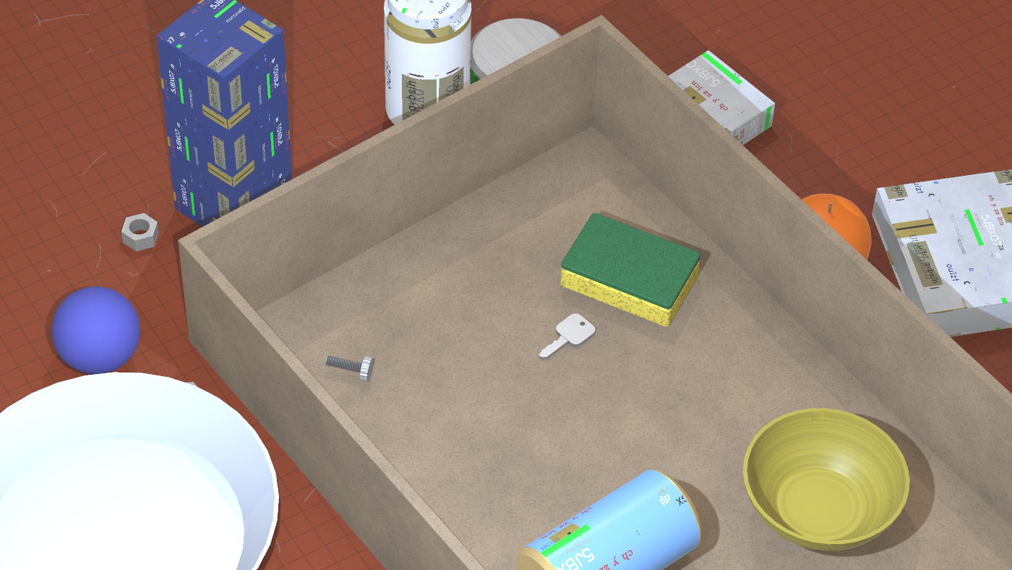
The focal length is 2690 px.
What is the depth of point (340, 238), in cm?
210.7
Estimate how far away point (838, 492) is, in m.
2.00
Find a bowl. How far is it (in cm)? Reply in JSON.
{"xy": [825, 479], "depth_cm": 200.5}
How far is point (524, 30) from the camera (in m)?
2.26
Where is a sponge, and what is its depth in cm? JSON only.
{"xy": [629, 269], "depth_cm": 209.8}
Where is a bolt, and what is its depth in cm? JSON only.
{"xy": [353, 366], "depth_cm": 205.2}
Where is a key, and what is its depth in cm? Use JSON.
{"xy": [569, 334], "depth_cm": 208.7}
